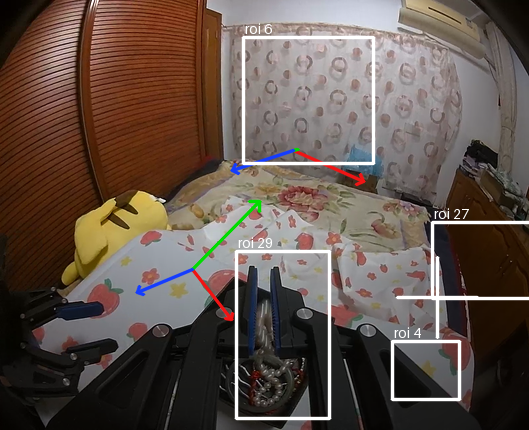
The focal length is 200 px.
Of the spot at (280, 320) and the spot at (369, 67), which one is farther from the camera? spot at (369, 67)
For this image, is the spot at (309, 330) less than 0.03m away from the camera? no
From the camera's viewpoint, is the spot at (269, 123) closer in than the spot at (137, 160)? no
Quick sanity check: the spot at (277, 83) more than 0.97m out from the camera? yes
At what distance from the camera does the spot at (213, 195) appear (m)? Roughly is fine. 1.00
